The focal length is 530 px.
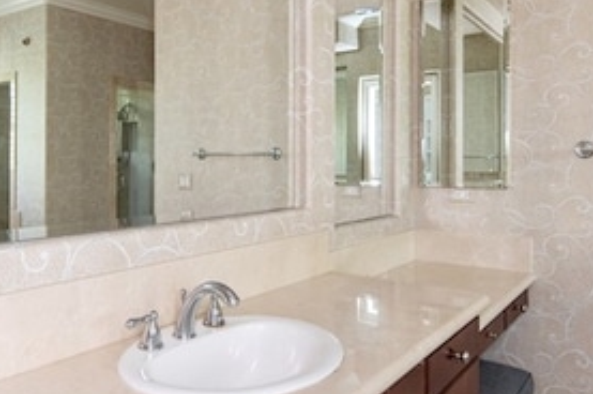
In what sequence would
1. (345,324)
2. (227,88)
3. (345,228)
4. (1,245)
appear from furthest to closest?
(345,228)
(227,88)
(345,324)
(1,245)

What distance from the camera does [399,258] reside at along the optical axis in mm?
2369

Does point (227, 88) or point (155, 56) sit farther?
point (227, 88)

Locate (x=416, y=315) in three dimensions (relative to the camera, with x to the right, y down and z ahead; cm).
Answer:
(29, 29, 139)

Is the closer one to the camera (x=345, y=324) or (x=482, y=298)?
(x=345, y=324)

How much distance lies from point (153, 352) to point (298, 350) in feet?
1.09

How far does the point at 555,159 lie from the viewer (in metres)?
2.20

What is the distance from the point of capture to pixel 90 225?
1.12m

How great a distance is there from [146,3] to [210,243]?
628 mm

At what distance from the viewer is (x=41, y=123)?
1.05 metres

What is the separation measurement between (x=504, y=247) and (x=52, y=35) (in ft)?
6.39

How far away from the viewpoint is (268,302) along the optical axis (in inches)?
57.4

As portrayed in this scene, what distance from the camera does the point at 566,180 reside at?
2.19 m

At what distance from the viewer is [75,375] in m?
0.94

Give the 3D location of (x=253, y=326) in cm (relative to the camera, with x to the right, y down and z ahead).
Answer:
(-11, 30, 126)

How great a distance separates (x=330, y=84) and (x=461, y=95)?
0.80 m

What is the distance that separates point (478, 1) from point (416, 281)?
4.10ft

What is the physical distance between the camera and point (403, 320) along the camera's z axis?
4.41 feet

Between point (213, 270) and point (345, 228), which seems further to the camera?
point (345, 228)

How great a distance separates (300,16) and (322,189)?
57cm

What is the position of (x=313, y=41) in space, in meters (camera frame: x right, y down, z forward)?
(0.05, -0.51, 1.71)

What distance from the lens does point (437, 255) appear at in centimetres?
246

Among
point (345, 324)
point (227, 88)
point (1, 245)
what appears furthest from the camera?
point (227, 88)
